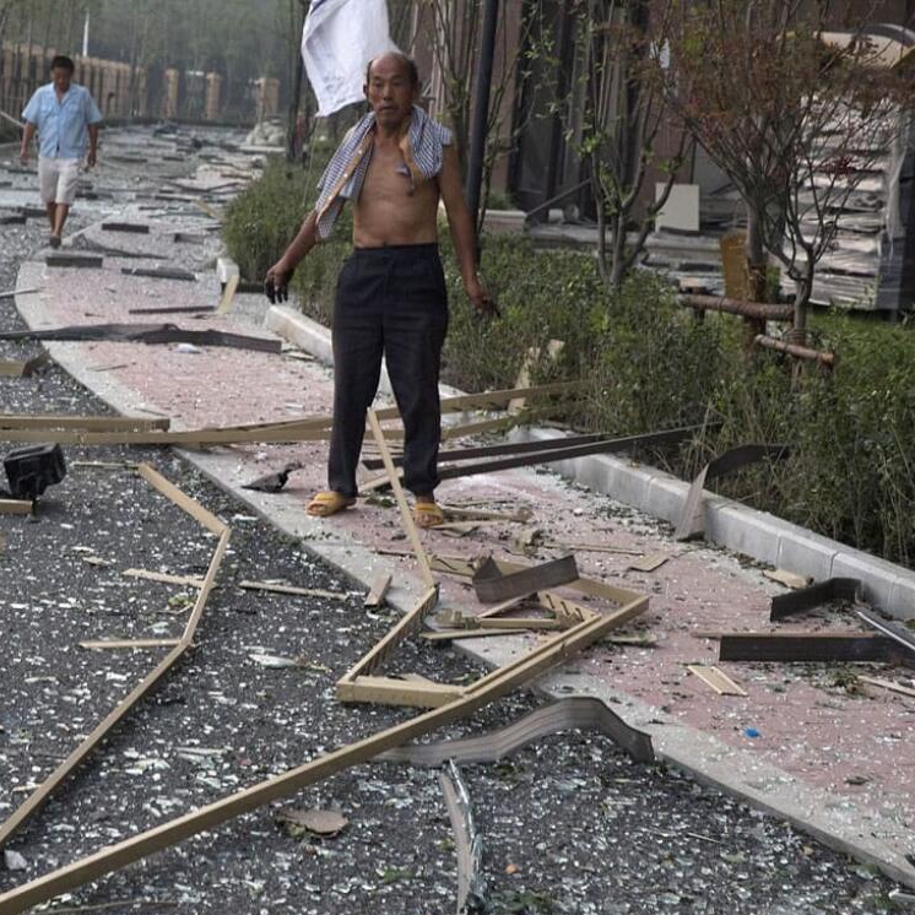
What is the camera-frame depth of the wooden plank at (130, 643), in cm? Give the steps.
Edge pixels: (79, 645), (178, 643)
Physical size across the view ≈ 32.1 cm
Size in the image = √((178 - 79)² + (645 - 643)²) = 99 px
Focal length ≈ 1920 px
Distance = focal length × physical size / size in the image = 1920 × 32.1 / 99 = 622.5 cm
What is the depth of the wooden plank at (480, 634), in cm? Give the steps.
Edge pixels: (423, 638), (520, 628)
Physical size across the view ≈ 33.3 cm
Size in the image = √((520 - 423)² + (638 - 628)²) = 98 px
Distance = focal length × physical size / size in the image = 1920 × 33.3 / 98 = 652.4 cm
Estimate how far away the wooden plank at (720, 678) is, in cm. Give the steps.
Edge pixels: (695, 664), (740, 696)
Physical size across the view ≈ 17.9 cm
Size in the image = √((740 - 695)² + (696 - 664)²) = 55 px
Distance = focal length × physical size / size in the image = 1920 × 17.9 / 55 = 624.9 cm
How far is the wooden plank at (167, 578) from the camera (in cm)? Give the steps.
Edge pixels: (123, 571), (202, 582)
Physical size across the view ≈ 29.5 cm
Size in the image = √((202 - 123)² + (582 - 571)²) = 80 px
Distance = focal length × physical size / size in the image = 1920 × 29.5 / 80 = 708.0 cm
